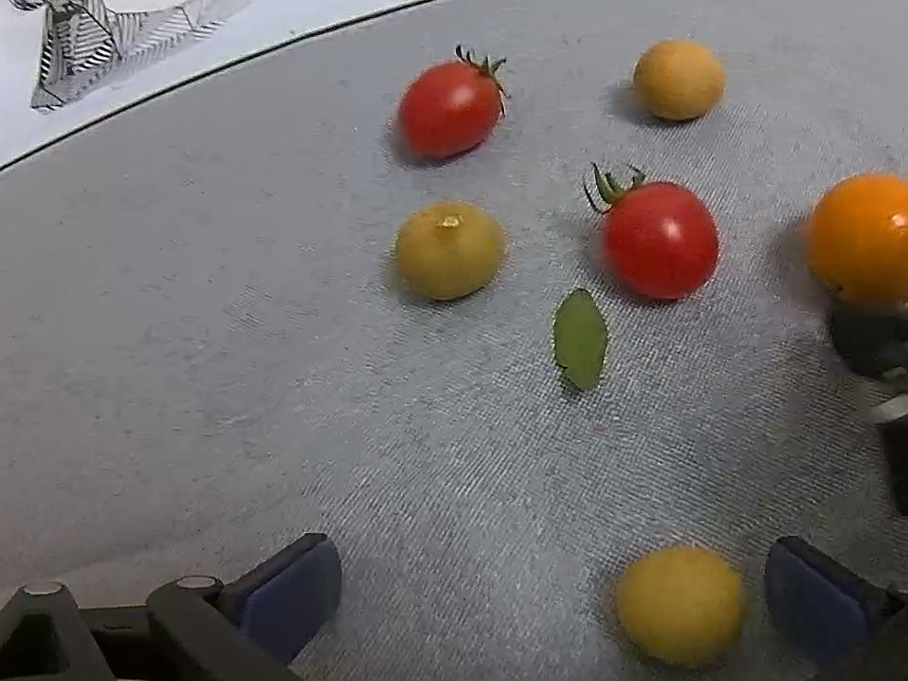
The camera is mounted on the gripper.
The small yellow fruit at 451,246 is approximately 3.0 cm in width.
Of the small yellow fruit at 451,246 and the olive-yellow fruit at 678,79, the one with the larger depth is the olive-yellow fruit.
